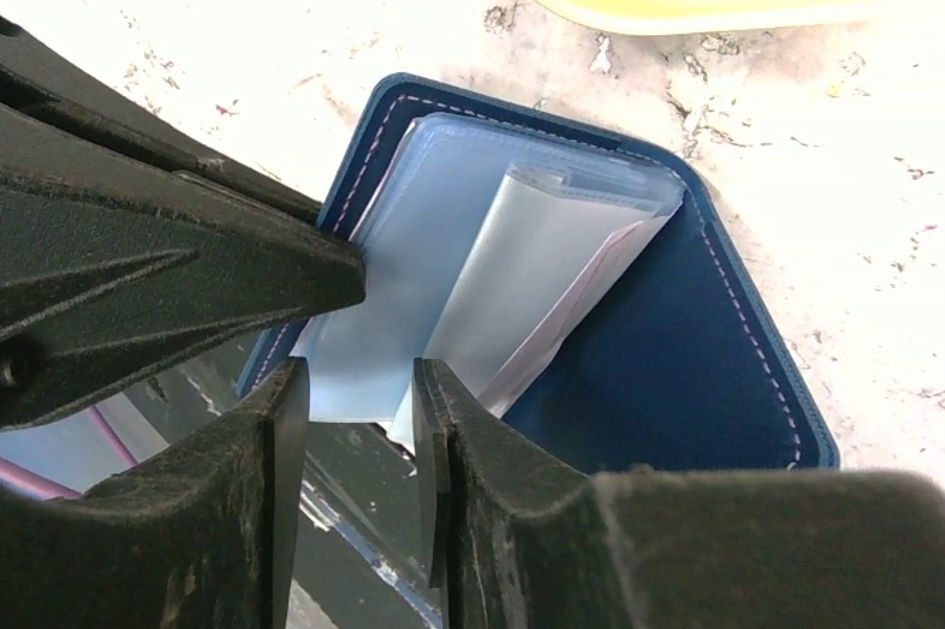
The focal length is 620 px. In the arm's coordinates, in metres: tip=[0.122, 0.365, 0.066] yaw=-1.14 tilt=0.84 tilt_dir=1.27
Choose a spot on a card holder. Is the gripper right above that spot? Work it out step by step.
Card holder: pixel (667, 392)
Where the gripper would land: (367, 366)
Offset right in the picture ≈ 0.061 m
Offset up in the picture ≈ -0.002 m
Picture right, in the arm's axes = (cos(yaw), sin(yaw)) = (cos(-1.14), sin(-1.14)) = (0.418, -0.909)
Picture up, in the arm's axes = (-sin(yaw), cos(yaw)) = (0.909, 0.418)
Move = offset right * picture right + offset up * picture up = 0.061 * (0.418, -0.909) + (-0.002) * (0.909, 0.418) = (0.024, -0.056) m
Target = tip + move = (0.122, 0.365) + (0.024, -0.056) = (0.146, 0.309) m
Distance to move = sqrt(0.024^2 + (-0.056)^2) = 0.061 m
Lined up (within 0.02 m)? 0.061 >= 0.02, so no
